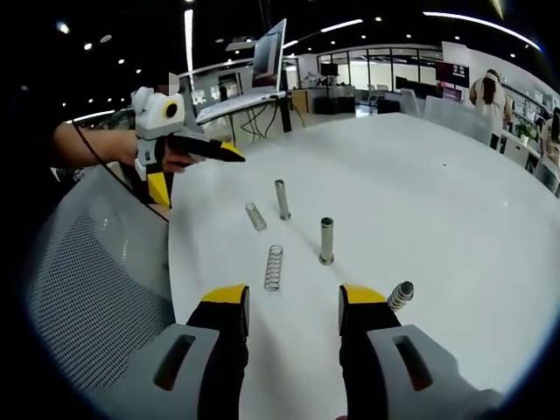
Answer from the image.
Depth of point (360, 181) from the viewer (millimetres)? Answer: The camera is 323 mm from point (360, 181).
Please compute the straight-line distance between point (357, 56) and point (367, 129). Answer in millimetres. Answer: Approximately 5948 mm.
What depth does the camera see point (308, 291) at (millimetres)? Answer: 172 mm, roughly.
